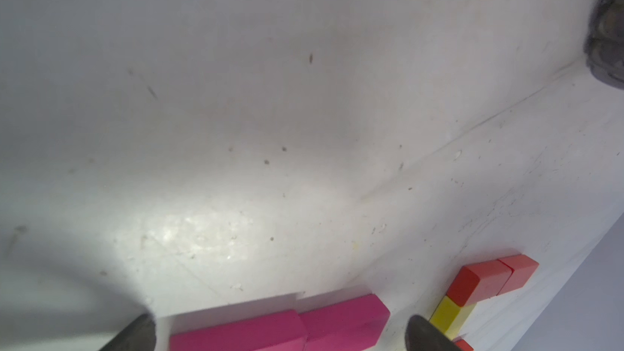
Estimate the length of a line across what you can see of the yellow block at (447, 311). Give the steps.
Actual span: about 2.9 cm
Opposite edges: (437, 306), (464, 322)
Span in pixels = sqrt((464 - 437)^2 + (322 - 306)^2) = 31 px
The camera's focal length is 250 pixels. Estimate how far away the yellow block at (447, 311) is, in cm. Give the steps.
Distance from the camera = focal length * actual span / span in pixels = 250 * 2.9 / 31 = 23.4 cm
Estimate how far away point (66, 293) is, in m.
0.08
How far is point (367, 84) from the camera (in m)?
0.09
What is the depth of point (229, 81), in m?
0.07
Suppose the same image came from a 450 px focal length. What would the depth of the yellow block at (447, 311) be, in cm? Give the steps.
Distance from the camera = focal length * actual span / span in pixels = 450 * 2.9 / 31 = 42.1 cm
